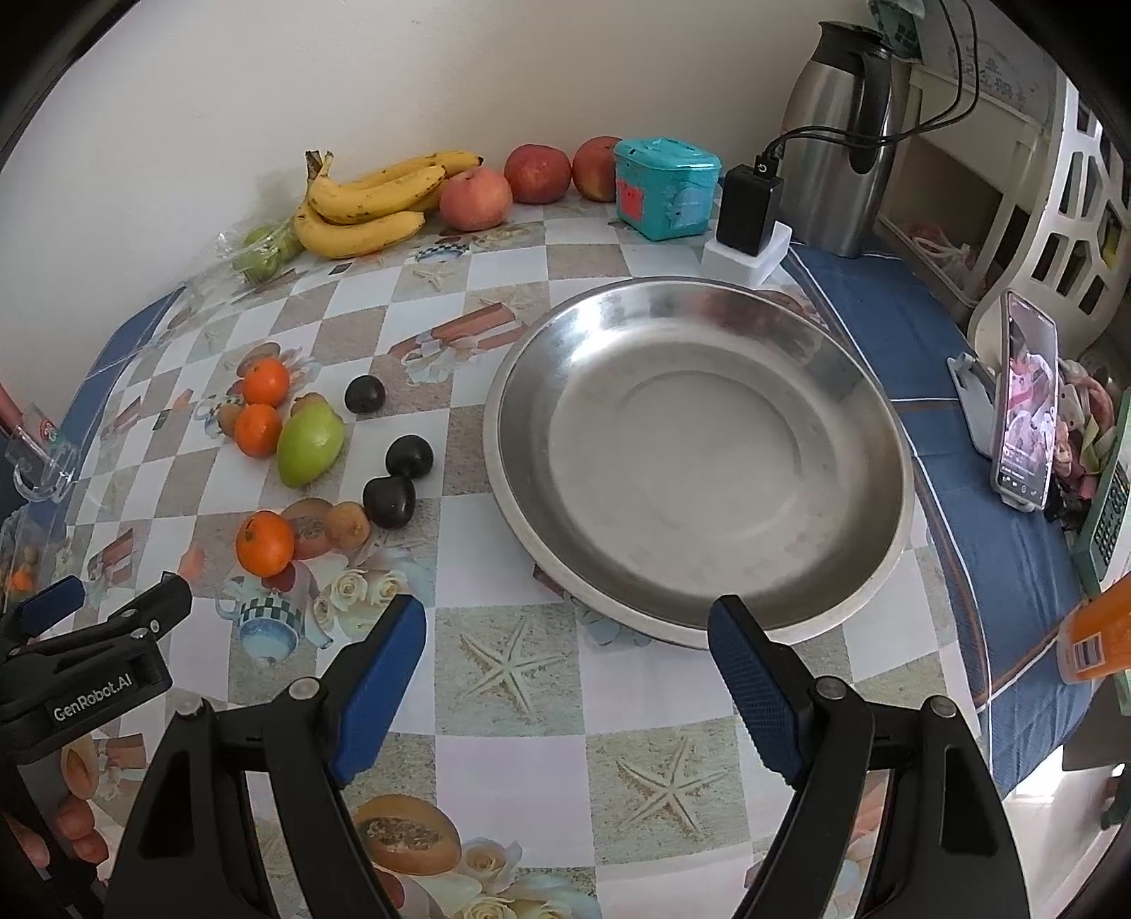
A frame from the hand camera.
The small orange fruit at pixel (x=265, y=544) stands 28 mm high.
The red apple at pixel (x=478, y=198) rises 57 mm from the table.
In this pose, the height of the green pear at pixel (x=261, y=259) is 51 mm.
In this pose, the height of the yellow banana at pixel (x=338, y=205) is 80 mm.
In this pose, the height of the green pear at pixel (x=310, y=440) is 33 mm.
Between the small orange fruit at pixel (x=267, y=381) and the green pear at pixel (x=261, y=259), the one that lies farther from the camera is the green pear.
